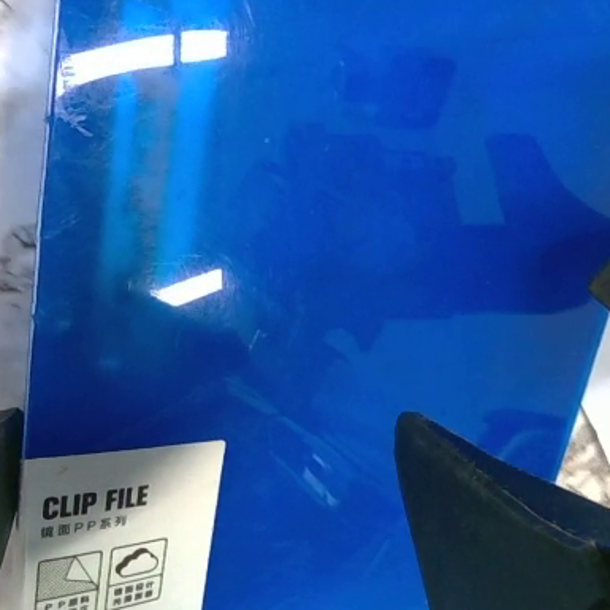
Measured against the claw, the label located at (x=114, y=523) lies left.
